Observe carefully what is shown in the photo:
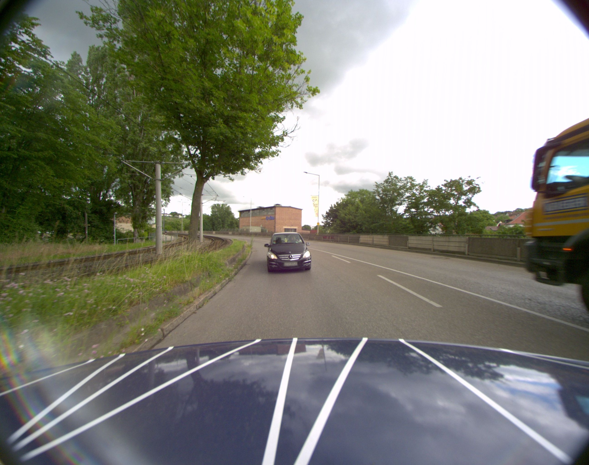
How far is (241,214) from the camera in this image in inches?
3048

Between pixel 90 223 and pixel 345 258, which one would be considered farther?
pixel 90 223

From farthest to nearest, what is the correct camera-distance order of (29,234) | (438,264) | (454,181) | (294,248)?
(454,181), (29,234), (438,264), (294,248)

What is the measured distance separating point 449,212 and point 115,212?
43.2 meters

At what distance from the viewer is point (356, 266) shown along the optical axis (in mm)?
9602

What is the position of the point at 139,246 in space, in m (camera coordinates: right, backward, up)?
(-15.75, -20.90, -1.15)

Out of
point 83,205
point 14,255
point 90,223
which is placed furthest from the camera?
point 90,223

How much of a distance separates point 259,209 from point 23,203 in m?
55.4

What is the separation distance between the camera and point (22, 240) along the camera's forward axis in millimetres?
14590

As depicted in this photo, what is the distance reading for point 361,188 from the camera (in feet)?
159

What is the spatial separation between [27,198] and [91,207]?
9708 millimetres

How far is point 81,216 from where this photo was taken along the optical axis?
2260cm

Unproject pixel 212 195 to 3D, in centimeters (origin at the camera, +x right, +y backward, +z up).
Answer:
(-1146, -2852, 537)

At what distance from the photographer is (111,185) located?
101 ft

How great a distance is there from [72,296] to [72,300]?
0.15m

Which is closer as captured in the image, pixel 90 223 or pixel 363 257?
pixel 363 257

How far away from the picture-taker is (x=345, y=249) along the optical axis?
1789 cm

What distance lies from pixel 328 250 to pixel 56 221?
91.9 feet

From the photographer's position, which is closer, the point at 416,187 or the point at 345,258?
the point at 345,258

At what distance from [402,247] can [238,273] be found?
12035 millimetres

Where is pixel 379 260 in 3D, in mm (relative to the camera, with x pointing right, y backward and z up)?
(4436, -10943, -1389)

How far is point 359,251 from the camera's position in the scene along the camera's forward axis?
15989 mm

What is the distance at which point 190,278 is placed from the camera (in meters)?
5.40
